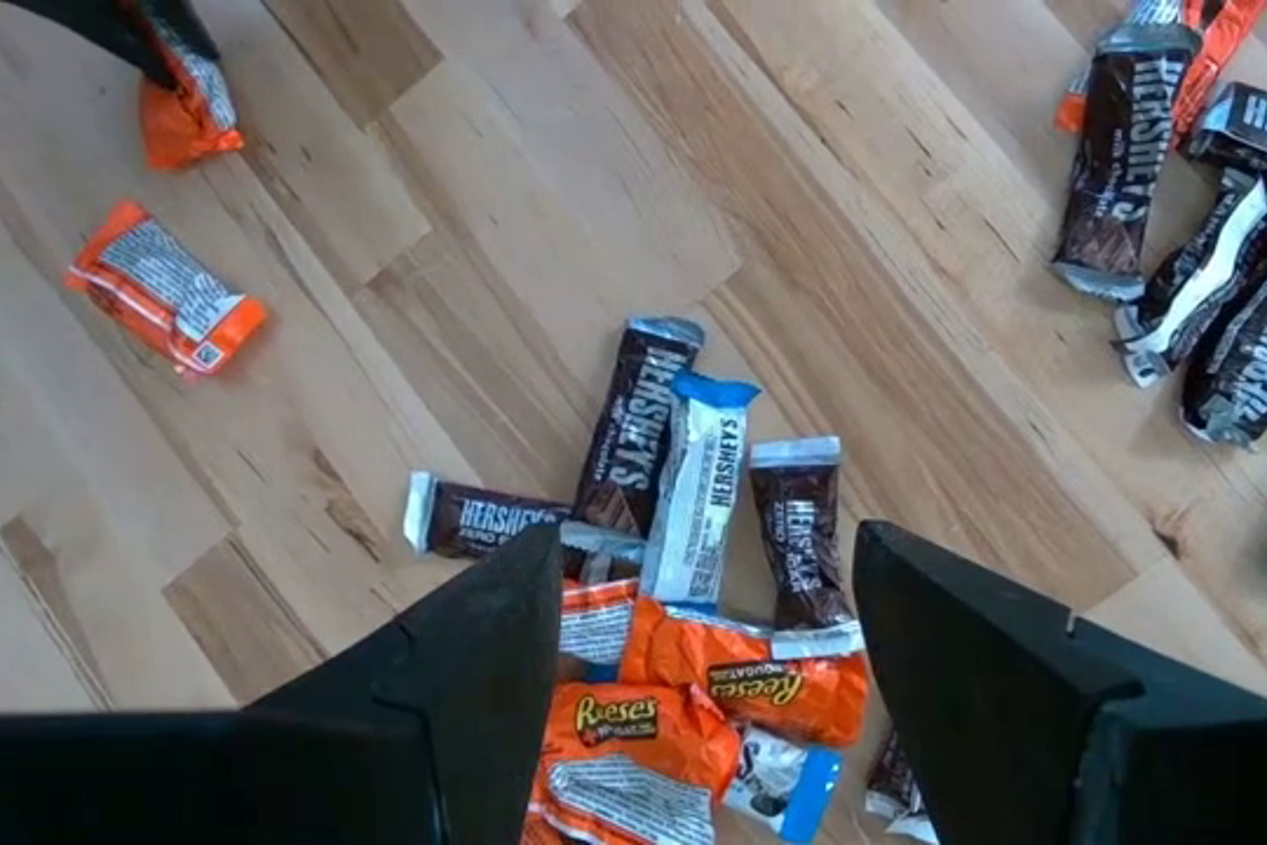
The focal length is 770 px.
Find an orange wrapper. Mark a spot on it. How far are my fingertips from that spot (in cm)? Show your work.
Where the fingertips would meet: pixel (721, 556), depth ≈ 10.9 cm
Orange wrapper: pixel (803, 695), depth ≈ 25.9 cm
Ahead = object depth − fingertip depth = 25.9 − 10.9 = 15.0 cm
Right of the fingertips ≈ 4.3 cm
Down from the fingertips ≈ 7.3 cm
Distance = √(ahead² + right² + down²) = √(15.0² + 4.3² + 7.3²) = 17.2 cm
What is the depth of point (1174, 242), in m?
0.261
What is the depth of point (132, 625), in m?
0.304
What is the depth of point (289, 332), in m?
0.300
